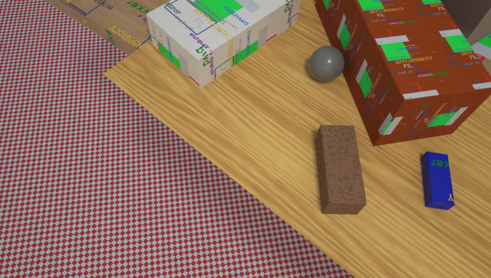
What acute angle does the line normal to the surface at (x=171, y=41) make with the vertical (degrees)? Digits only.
90
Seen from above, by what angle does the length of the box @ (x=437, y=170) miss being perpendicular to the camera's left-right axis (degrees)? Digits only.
4
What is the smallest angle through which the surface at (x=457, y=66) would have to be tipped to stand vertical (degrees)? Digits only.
90
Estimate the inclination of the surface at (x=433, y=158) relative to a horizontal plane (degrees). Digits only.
0
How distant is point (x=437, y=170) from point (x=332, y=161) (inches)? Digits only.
5
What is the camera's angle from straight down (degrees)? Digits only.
30
